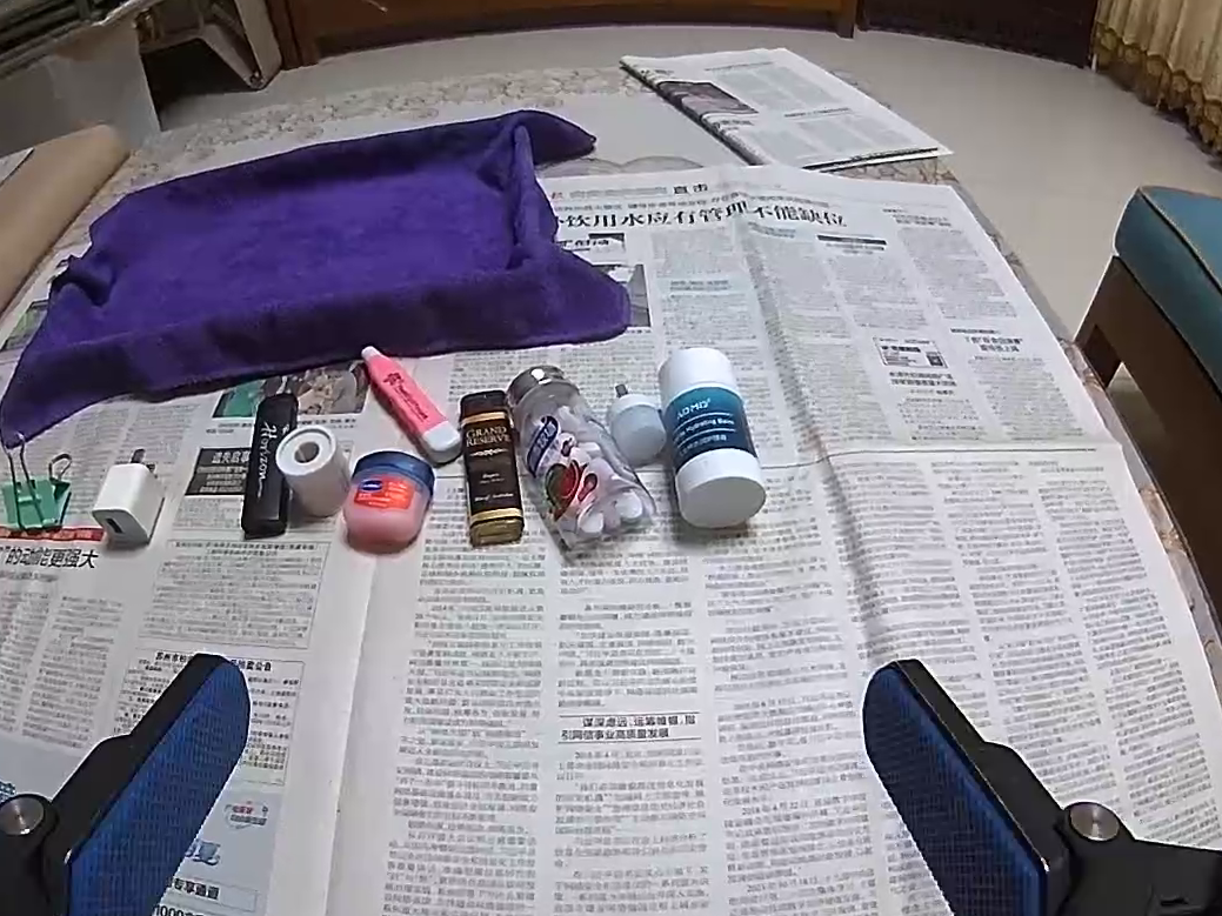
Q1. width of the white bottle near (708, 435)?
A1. Approximately 3.4 centimeters

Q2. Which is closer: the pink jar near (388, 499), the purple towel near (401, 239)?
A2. The pink jar

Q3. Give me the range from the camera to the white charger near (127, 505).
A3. Approximately 29.7 centimeters

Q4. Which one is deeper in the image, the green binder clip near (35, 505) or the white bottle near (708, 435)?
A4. The green binder clip

